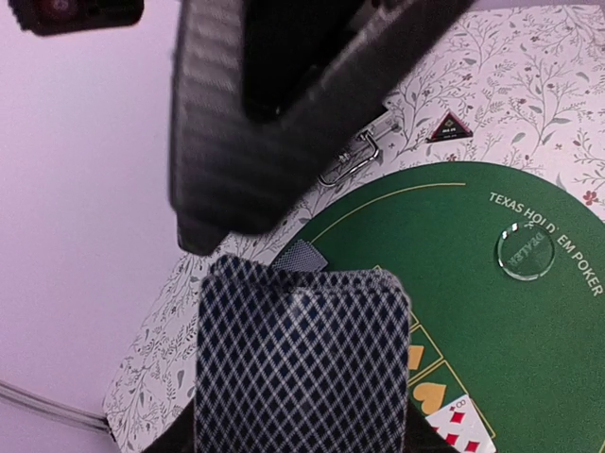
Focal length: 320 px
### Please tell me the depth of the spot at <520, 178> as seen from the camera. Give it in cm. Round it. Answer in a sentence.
From the lens, the spot at <520, 178> is about 30 centimetres away.

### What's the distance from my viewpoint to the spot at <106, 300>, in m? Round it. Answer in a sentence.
The range from the camera to the spot at <106, 300> is 0.54 metres.

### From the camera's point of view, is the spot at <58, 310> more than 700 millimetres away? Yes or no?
no

